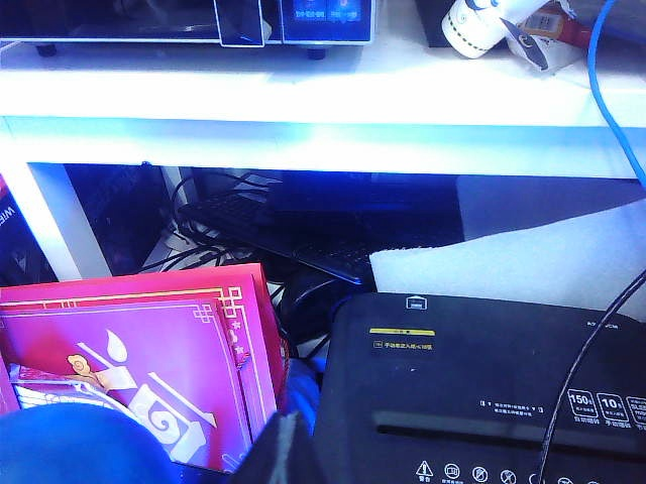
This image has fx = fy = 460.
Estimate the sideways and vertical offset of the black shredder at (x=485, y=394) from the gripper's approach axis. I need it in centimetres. Right: 14.2 centimetres, then down: 24.7 centimetres.
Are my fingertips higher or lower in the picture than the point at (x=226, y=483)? Higher.
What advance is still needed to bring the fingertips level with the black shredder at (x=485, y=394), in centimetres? Around 21.6 centimetres.
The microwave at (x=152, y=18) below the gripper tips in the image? No.
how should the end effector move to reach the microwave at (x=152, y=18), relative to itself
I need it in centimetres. Left: 16.2 centimetres, then up: 3.4 centimetres, then forward: 40.6 centimetres.
